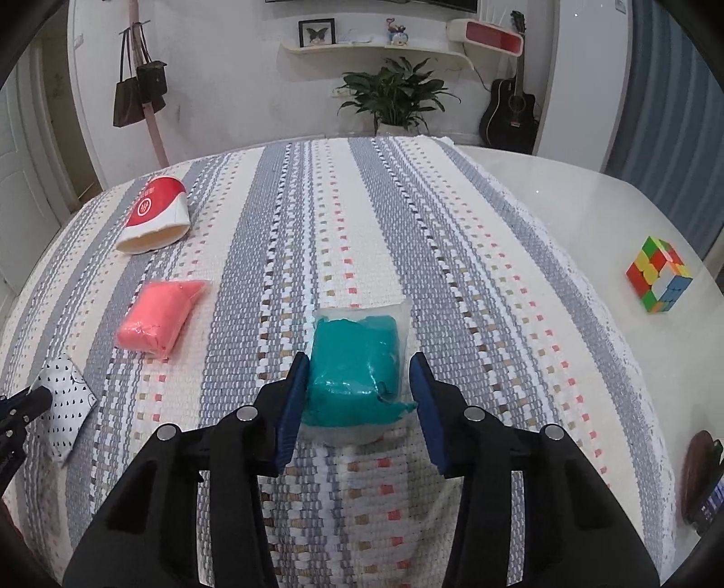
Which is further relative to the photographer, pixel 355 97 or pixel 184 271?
pixel 355 97

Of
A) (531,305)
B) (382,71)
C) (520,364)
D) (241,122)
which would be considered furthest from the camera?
(241,122)

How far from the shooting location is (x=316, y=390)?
10.1 cm

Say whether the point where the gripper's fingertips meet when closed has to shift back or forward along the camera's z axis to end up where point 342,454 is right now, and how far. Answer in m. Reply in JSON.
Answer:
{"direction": "back", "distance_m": 0.019}

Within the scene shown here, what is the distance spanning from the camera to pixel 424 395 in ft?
0.305

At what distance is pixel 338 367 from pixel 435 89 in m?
1.375

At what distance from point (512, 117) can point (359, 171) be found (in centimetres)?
160.5

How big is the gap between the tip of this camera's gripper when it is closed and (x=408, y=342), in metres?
0.034

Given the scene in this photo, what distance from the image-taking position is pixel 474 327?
158 millimetres

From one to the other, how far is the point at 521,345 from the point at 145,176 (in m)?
0.544

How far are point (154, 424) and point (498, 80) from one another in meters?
1.910

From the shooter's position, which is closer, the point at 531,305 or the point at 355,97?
the point at 531,305

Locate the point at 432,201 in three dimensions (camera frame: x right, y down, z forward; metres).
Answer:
(0.066, -0.088, 0.250)

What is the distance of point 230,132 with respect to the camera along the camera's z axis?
1.224m

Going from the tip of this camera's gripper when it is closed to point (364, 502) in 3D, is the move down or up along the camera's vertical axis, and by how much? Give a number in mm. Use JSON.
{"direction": "down", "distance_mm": 52}

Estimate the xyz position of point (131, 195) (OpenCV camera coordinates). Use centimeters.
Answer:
(-35.0, -15.0, 29.6)

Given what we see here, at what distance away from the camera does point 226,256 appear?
0.200m

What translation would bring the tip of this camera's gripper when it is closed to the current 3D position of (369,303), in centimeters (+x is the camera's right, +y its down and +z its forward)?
(0.3, -3.1, 4.0)

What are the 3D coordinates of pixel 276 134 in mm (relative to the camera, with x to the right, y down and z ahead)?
(-469, -876, 1300)

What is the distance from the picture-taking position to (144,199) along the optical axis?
0.689 feet

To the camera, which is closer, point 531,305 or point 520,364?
point 520,364

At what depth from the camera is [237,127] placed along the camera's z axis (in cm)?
121.7

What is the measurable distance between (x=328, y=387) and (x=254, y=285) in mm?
107

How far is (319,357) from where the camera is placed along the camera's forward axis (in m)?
0.112

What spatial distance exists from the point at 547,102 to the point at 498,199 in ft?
5.156

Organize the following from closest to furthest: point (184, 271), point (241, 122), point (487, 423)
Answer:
point (487, 423)
point (184, 271)
point (241, 122)

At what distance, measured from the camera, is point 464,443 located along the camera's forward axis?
0.067 metres
